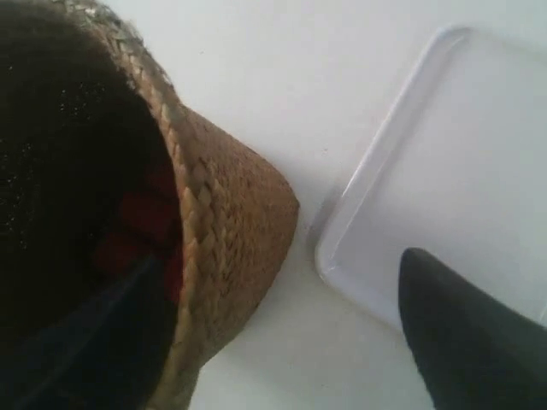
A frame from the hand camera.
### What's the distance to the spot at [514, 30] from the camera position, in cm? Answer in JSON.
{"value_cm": 37}

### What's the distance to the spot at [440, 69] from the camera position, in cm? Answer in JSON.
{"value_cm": 38}

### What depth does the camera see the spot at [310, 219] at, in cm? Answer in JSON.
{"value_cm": 39}

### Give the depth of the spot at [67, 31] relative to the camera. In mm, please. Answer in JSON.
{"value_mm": 225}

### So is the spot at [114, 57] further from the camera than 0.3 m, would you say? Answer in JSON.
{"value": false}

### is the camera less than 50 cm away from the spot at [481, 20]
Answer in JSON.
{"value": true}

